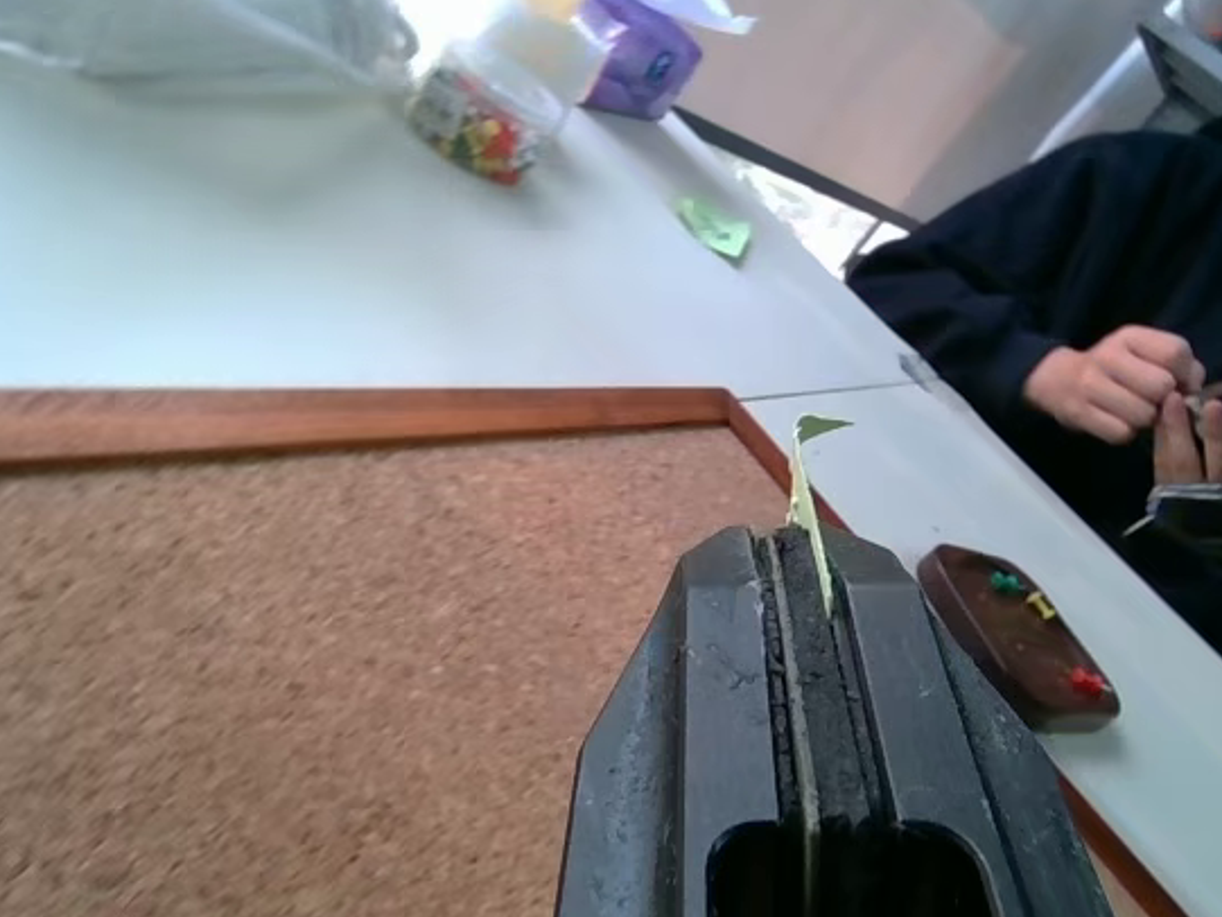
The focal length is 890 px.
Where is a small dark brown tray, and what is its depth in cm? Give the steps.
Location: (1026, 653)
Endpoints: (943, 545), (1090, 729)
Span in pixels = √((1090 - 943)² + (729 - 545)²) = 236 px
Real span ≈ 9.7 cm
Depth = focal length × real span / span in pixels = 890 × 9.7 / 236 = 36.6 cm
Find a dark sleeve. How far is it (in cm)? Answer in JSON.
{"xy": [967, 290], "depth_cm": 79.1}
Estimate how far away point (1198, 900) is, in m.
0.33
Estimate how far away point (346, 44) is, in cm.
30.6
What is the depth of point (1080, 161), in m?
0.81
